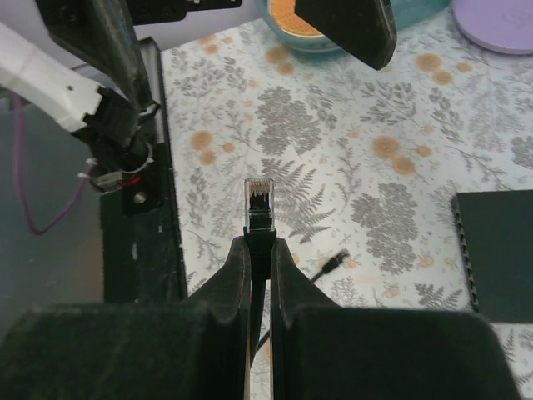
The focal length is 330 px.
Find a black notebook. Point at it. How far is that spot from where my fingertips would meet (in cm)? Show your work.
Where the fingertips would meet: pixel (263, 245), depth ≈ 14.9 cm
Black notebook: pixel (493, 220), depth ≈ 39.9 cm
Ahead = object depth - fingertip depth = 39.9 - 14.9 = 25.0 cm
Right of the fingertips ≈ 28.0 cm
Down from the fingertips ≈ 0.1 cm
Total distance = sqrt(ahead^2 + right^2 + down^2) = sqrt(25.0^2 + 28.0^2 + 0.1^2) = 37.5 cm
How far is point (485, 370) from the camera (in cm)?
3.1
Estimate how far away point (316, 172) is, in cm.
50.0
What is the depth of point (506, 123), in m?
0.47
